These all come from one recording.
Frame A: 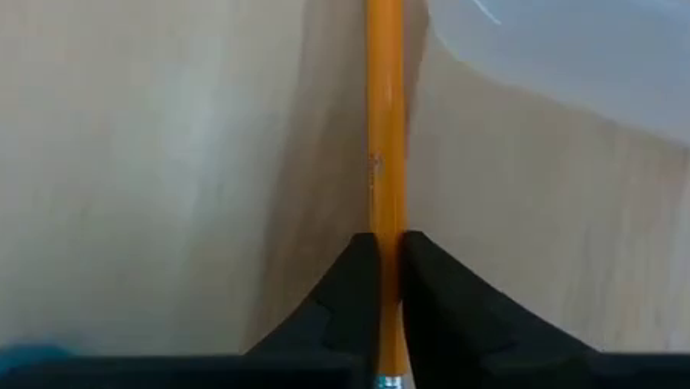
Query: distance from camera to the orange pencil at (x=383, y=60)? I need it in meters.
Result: about 0.10 metres
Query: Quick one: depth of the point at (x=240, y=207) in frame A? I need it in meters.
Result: about 0.10 metres
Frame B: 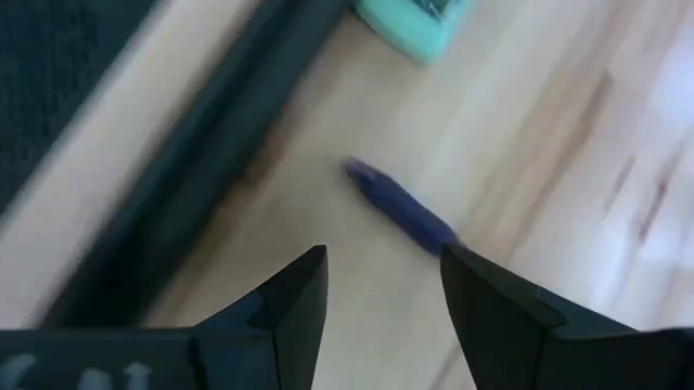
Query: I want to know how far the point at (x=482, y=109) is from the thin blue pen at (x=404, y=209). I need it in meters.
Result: about 0.04 metres
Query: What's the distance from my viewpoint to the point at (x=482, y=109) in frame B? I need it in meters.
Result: about 0.11 metres
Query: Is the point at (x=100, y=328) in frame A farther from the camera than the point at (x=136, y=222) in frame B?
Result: yep
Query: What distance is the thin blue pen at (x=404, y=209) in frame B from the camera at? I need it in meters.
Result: about 0.10 metres
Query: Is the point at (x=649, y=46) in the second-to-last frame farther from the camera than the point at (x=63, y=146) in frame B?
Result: yep
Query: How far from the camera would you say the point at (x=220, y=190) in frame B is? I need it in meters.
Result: about 0.09 metres
